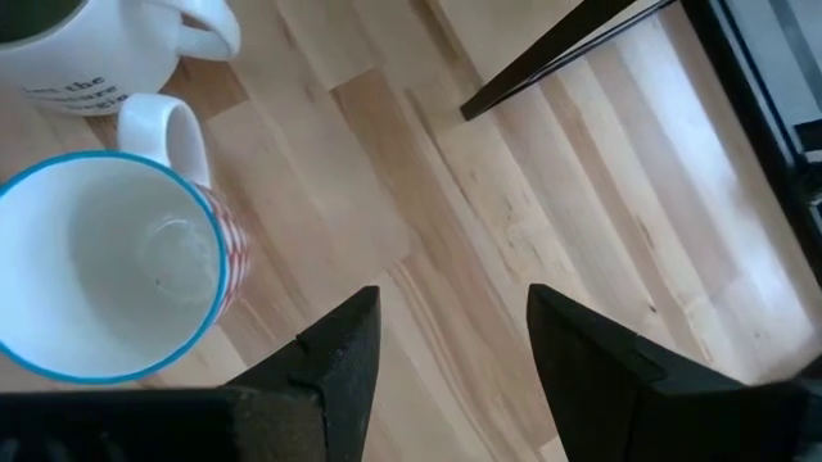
Operator: To hold on to the white handle at (158, 126) for as long as possible while panning, which way should the camera go, right or left?
Robot: Left.
Operator: Reading the photo row by row from the top, which of the patterned mug at (123, 241) or the white handle at (158, 126) would you reach first?
Robot: The white handle.
Operator: Assuming x increases rightward, does the white handle at (158, 126) have a smaller x-coordinate than the image's centre pixel?
Robot: Yes.
